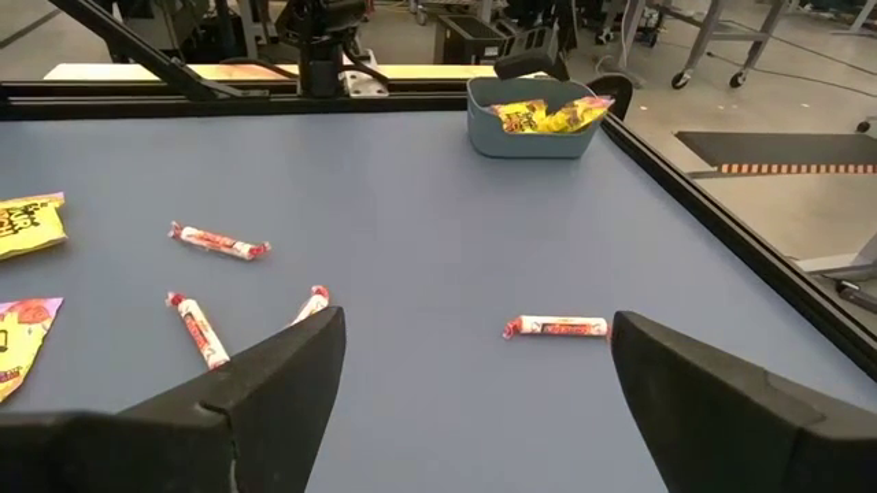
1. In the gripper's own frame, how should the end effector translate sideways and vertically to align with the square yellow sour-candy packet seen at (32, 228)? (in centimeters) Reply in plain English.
It's 32.1 centimeters left and 4.7 centimeters down.
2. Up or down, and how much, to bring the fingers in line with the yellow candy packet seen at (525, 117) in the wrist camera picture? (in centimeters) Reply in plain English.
Moving 1.8 centimeters up aligns it.
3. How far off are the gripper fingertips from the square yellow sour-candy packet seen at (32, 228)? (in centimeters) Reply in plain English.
Estimated at 39.2 centimeters.
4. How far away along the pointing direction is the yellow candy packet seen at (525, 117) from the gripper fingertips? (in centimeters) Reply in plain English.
43.4 centimeters.
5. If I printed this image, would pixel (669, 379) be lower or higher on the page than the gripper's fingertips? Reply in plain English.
In the image, pixel (669, 379) appears lower than the gripper's fingertips.
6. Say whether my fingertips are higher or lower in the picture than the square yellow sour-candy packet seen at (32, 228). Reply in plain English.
The fingertips are lower in the picture.
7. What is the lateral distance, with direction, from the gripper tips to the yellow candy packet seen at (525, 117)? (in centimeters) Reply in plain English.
Something like 8.5 centimeters right.
